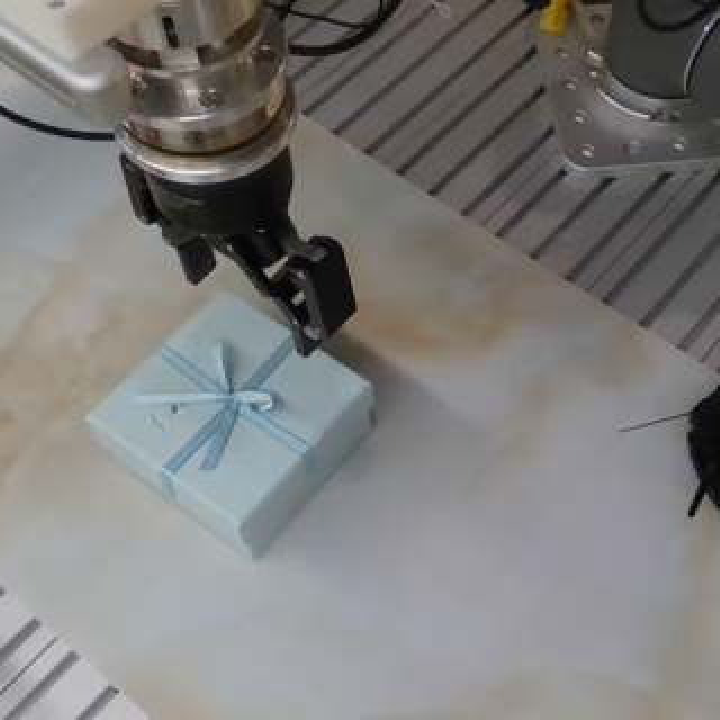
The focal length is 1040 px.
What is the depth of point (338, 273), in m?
0.56
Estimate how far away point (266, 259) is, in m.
0.56
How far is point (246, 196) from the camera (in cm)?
51.5
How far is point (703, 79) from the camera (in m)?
0.91
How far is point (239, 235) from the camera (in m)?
0.56
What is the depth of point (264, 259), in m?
0.56
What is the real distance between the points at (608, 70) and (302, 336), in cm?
54.9
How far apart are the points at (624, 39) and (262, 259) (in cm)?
54.3
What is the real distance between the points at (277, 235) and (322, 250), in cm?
2.8
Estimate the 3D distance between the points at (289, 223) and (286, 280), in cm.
3.8
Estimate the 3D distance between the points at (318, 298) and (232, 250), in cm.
5.3
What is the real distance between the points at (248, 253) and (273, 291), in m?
0.03
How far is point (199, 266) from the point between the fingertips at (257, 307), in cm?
4.5
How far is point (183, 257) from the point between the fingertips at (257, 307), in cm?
5.3
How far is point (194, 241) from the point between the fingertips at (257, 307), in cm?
5.4
